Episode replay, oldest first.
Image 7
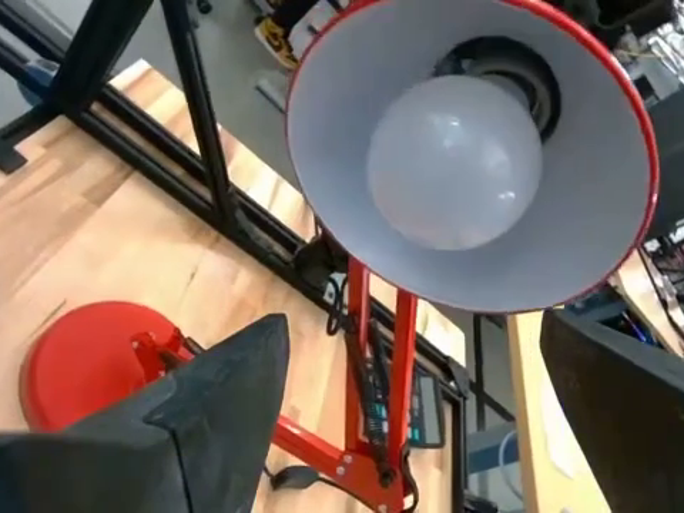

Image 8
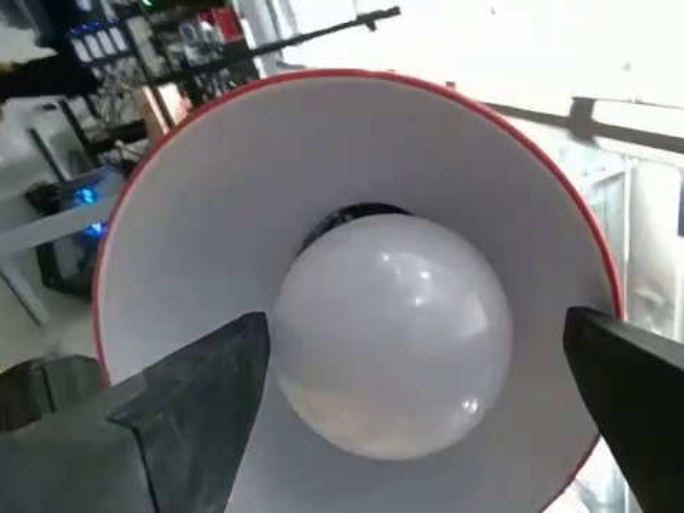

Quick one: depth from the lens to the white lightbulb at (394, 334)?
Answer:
0.100 m
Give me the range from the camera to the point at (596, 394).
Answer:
0.091 m
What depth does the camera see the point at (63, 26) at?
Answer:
1.573 m
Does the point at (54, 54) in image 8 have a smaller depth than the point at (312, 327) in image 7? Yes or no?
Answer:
no
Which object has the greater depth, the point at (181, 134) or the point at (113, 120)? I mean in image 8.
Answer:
the point at (113, 120)
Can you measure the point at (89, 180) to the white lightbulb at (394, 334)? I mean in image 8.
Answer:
2.348 m
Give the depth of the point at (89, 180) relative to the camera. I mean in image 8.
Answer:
2.125 m
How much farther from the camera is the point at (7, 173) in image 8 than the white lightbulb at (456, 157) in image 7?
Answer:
1.858 m
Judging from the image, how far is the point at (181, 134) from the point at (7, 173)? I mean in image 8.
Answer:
2.354 m
